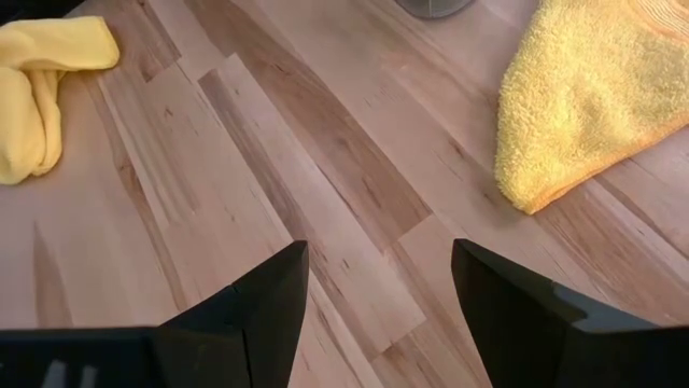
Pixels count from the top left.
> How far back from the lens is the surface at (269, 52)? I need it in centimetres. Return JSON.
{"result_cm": 31.3}
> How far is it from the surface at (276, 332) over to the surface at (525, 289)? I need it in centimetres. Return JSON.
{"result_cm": 5.3}
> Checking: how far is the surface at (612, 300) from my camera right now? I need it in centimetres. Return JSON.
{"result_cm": 18.9}
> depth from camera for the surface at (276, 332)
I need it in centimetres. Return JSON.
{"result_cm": 7.3}
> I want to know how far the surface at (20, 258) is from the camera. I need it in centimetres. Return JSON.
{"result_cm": 30.5}
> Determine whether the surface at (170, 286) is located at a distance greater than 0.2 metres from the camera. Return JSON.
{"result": true}
